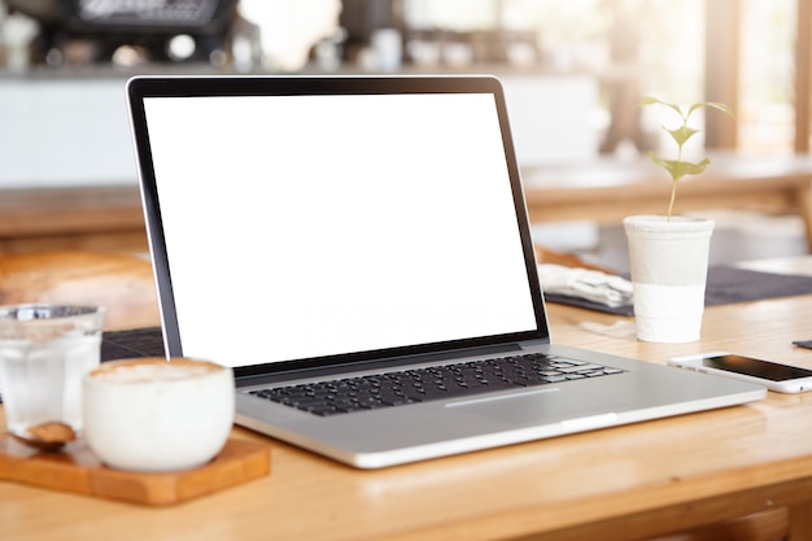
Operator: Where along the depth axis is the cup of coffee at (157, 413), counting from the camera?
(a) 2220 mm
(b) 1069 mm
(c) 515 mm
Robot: b
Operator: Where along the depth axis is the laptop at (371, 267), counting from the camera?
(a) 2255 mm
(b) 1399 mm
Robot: b
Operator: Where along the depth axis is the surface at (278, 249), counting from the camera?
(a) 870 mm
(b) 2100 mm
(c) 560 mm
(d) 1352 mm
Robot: d
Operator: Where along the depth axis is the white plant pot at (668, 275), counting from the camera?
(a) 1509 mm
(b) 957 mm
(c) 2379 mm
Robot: a
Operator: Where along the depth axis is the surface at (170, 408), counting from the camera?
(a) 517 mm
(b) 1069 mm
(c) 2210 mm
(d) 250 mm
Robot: b
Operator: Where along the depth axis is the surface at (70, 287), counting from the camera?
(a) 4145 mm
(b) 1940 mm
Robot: b
